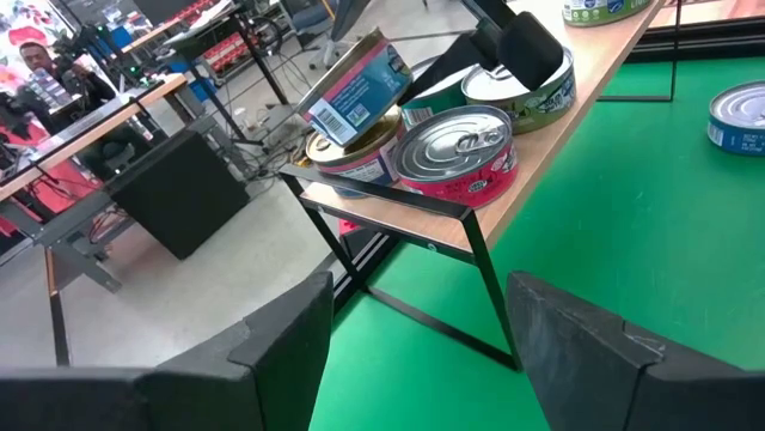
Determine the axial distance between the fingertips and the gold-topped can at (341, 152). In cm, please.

19.9 cm.

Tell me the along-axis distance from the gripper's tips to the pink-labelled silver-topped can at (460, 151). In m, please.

0.161 m.

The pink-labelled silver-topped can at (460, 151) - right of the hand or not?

Yes.

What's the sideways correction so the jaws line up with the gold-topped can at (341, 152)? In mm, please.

Left: 45 mm.

